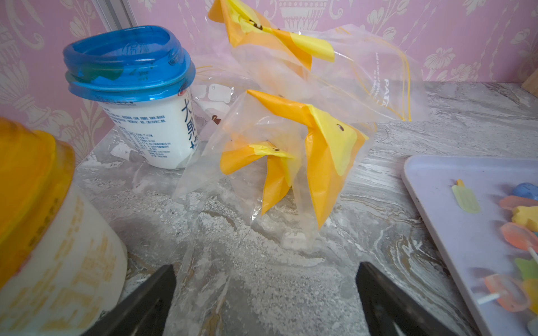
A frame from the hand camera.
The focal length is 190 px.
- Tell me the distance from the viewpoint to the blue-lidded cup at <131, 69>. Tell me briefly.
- The camera is 138 millimeters from the blue-lidded cup at <131, 69>.
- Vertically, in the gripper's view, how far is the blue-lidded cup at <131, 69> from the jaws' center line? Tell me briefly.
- About 84 millimeters up.
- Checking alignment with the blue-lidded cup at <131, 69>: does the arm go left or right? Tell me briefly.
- Left, that's it.
